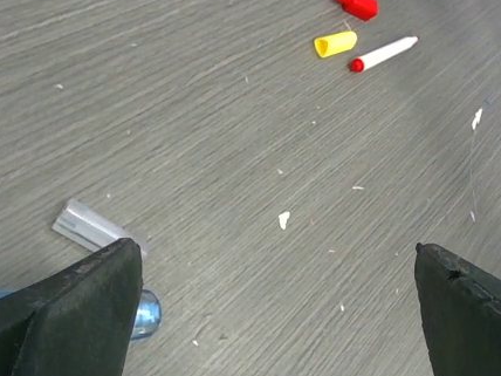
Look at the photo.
(1) Would a move to the left bring the gripper in line with the grey tube? Yes or no?
Solution: Yes
(2) Compute the distance along the gripper's forward axis from the finger tips to the yellow cap. Give it in meters. Just the number.
Solution: 0.199
(3) The yellow cap, left or right of the fingertips, and how much in meters?
Solution: right by 0.034
(4) if the hand moves 0.098 m straight ahead, does it still fall short of the grey tube
Yes or no?
Solution: No
